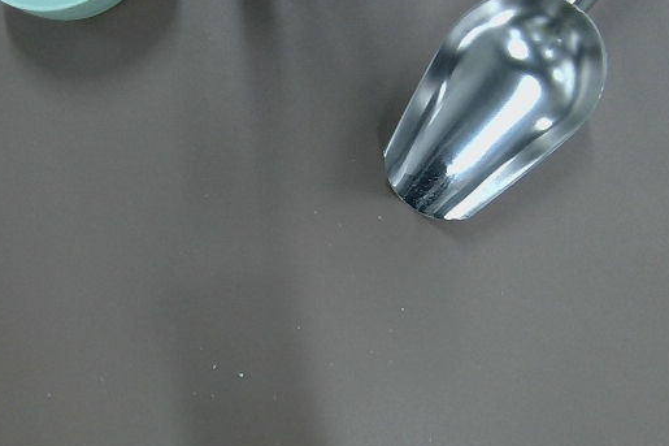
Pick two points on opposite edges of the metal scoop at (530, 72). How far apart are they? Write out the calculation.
Real size ≈ 9.6 cm
Endpoints: (475, 8), (577, 127)
Apparent size = sqrt((577 - 475)^2 + (127 - 8)^2) = 157 px
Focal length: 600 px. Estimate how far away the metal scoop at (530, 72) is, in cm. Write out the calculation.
Distance = focal length * real size / apparent size = 600 * 9.6 / 157 = 36.7 cm
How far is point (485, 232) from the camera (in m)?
0.397
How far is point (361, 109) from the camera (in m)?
0.413
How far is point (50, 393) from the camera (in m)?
0.432
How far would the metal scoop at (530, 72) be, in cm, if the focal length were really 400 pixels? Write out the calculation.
Distance = focal length * real size / apparent size = 400 * 9.6 / 157 = 24.5 cm
